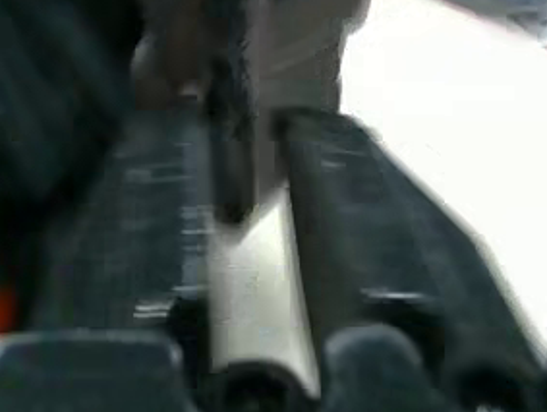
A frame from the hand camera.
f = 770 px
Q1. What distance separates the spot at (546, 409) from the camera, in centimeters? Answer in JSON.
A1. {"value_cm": 7.0}

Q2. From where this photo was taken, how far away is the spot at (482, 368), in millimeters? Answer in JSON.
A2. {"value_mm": 76}

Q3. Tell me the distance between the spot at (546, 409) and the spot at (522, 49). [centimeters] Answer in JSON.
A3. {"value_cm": 39.5}

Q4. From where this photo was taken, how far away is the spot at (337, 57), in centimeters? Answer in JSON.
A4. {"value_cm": 12.6}

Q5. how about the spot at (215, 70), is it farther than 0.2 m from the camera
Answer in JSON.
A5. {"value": false}

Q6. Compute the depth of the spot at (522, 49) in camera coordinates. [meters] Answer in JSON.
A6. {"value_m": 0.433}

